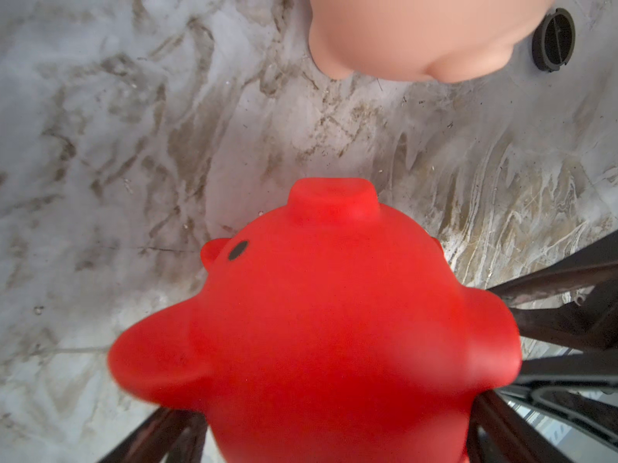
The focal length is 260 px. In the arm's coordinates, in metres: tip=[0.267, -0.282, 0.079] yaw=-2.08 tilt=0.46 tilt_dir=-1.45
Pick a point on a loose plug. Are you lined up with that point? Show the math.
Loose plug: at (552, 41)
Where the gripper would land: (293, 307)
Offset right in the image ≈ 0.185 m
Offset up in the image ≈ 0.158 m
Image right, in the arm's axes = (cos(yaw), sin(yaw)) = (cos(-2.08), sin(-2.08)) = (-0.487, -0.873)
Image up, in the arm's axes = (-sin(yaw), cos(yaw)) = (0.873, -0.487)
Move = offset right × image right + offset up × image up = 0.185 × (-0.487, -0.873) + 0.158 × (0.873, -0.487) = (0.048, -0.238) m
Goal = tip + move = (0.267, -0.282) + (0.048, -0.238) = (0.315, -0.520) m
Length of the move = √(0.048² + (-0.238)²) = 0.243 m
Lined up (within 0.02 m)? 0.243 ≥ 0.02, so no
